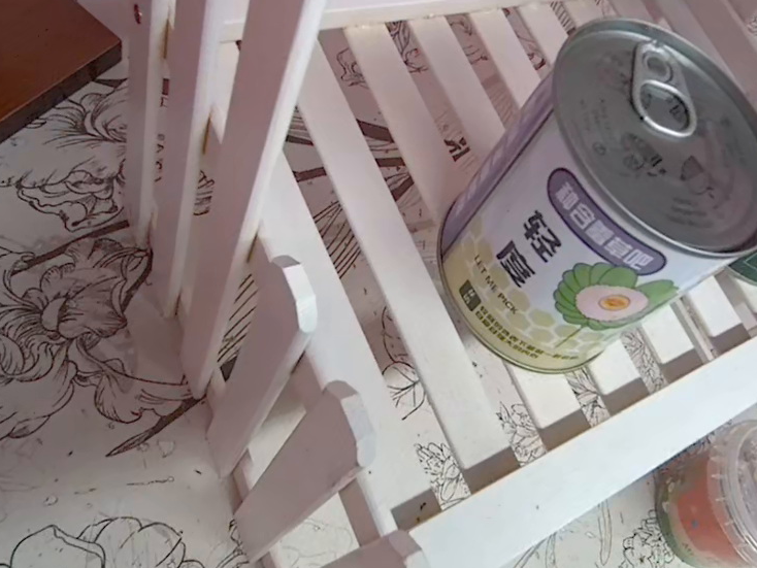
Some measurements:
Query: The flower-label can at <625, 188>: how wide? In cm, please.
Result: 6.4 cm
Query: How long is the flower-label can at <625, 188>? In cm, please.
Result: 10.9 cm
